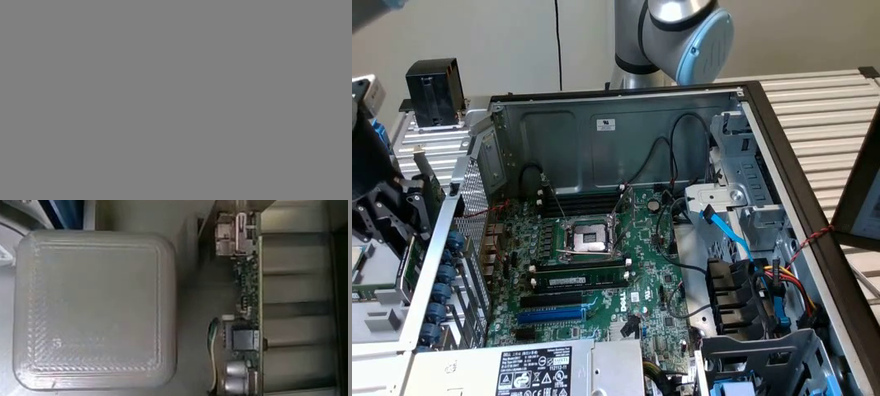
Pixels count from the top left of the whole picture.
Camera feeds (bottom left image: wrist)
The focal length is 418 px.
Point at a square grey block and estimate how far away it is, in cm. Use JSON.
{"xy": [97, 312], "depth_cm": 7.1}
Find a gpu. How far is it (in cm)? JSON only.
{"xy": [253, 327], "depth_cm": 13.8}
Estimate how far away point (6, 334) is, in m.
0.201
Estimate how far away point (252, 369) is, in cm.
13.5
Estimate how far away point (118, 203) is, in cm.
21.6
